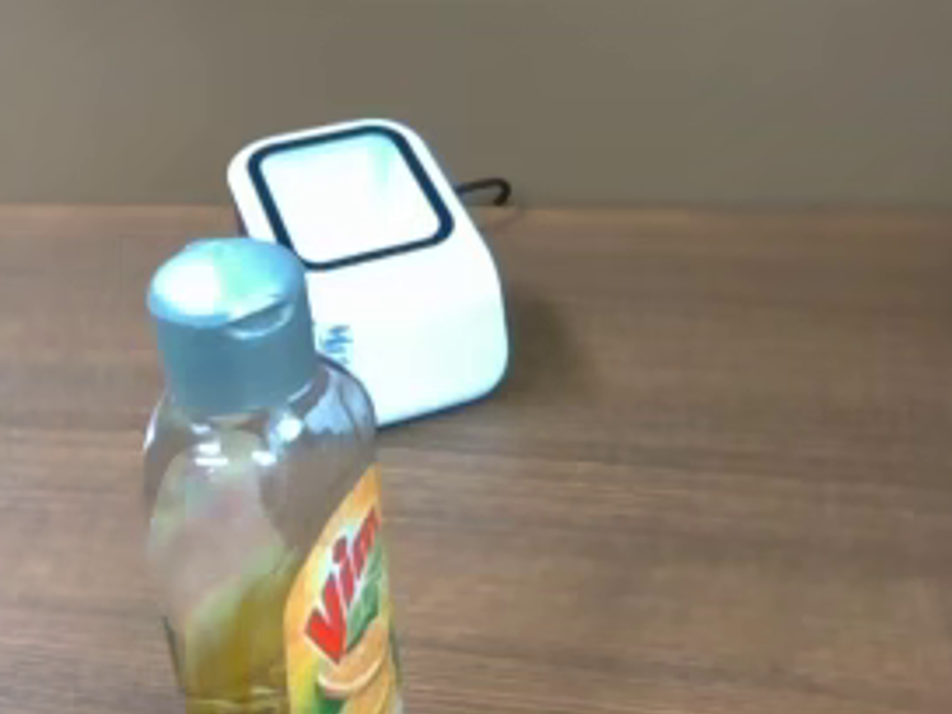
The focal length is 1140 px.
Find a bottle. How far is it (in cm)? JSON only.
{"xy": [267, 544], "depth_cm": 22.9}
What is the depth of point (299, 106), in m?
0.639
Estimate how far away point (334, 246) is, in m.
0.458
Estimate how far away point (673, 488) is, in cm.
41.1
